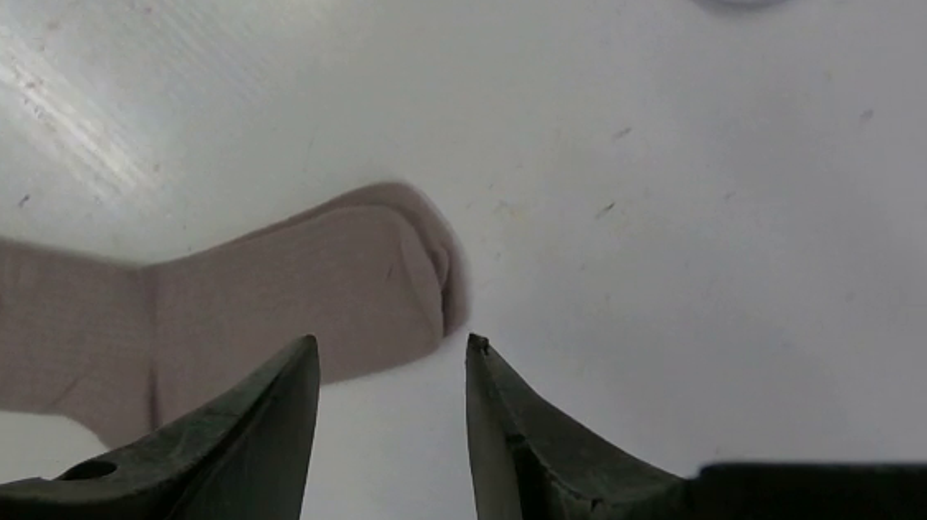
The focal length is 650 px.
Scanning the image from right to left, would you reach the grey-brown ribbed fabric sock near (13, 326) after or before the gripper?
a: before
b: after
b
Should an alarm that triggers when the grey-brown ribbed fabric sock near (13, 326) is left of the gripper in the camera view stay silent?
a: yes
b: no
b
